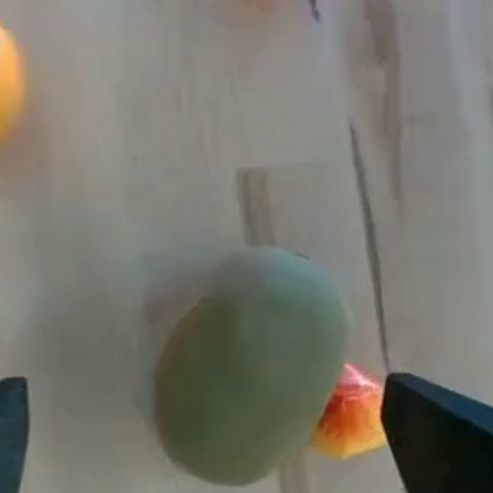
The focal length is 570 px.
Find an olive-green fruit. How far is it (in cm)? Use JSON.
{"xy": [249, 363], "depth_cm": 14.9}
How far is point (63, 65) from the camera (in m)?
0.190
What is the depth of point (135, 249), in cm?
19.2
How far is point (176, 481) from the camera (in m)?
0.191
